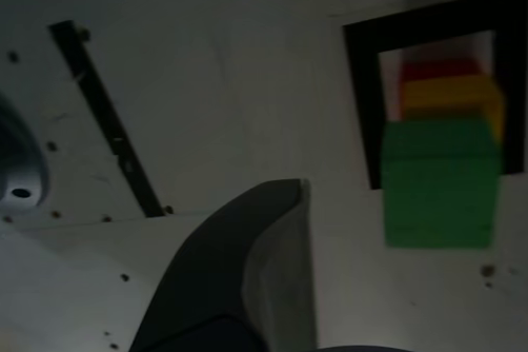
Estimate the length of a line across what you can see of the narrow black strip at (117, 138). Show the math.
Real size: about 15.0 cm
Endpoints: (60, 23), (156, 216)
Size in the image = sqrt((156 - 60)^2 + (216 - 23)^2) = 216 px
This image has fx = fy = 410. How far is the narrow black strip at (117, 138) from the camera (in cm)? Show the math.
Distance from the camera = focal length * real size / size in the image = 410 * 15.0 / 216 = 28.5 cm
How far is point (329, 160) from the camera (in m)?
0.281
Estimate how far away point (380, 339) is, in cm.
36.5
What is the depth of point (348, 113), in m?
0.260
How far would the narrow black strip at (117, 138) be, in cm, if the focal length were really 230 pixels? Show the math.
Distance from the camera = focal length * real size / size in the image = 230 * 15.0 / 216 = 16.0 cm
